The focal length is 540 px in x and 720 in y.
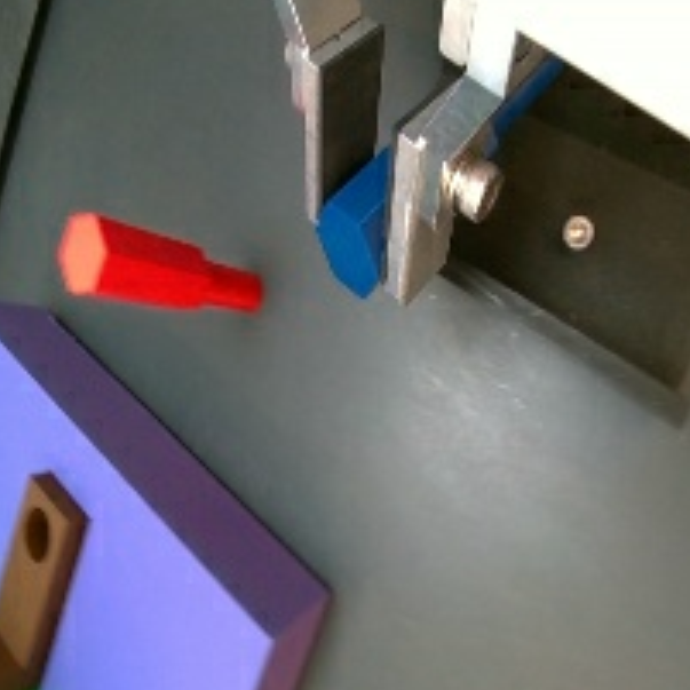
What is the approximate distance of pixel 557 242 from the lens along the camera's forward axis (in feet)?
0.679

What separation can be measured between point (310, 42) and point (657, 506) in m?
0.171

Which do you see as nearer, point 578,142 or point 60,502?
point 578,142

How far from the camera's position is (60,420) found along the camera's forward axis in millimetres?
254

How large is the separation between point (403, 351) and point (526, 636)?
0.100 metres

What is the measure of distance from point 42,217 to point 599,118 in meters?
0.326

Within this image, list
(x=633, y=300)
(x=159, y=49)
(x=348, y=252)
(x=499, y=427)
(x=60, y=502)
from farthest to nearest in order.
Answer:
(x=159, y=49), (x=60, y=502), (x=499, y=427), (x=633, y=300), (x=348, y=252)

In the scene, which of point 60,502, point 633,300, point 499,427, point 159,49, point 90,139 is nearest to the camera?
point 633,300

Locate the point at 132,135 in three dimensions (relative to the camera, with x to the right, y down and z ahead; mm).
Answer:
(-125, -93, 313)

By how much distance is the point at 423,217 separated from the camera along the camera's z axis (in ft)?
0.421

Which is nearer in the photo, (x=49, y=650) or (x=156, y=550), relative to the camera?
(x=156, y=550)

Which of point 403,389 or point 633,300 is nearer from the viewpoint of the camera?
point 633,300

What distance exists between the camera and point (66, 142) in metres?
0.338

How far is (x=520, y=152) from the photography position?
214 mm

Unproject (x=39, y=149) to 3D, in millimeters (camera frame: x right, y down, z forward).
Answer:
(-201, -97, 349)

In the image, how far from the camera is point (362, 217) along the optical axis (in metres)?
0.144

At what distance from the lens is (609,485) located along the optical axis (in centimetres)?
20.3

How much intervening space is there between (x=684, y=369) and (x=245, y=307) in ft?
0.605

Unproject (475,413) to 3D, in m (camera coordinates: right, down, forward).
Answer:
(0.054, 0.022, 0.225)

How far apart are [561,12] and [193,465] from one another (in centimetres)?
24.3

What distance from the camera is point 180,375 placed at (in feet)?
0.959

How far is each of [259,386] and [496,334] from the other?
0.117 metres

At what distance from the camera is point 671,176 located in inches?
7.46
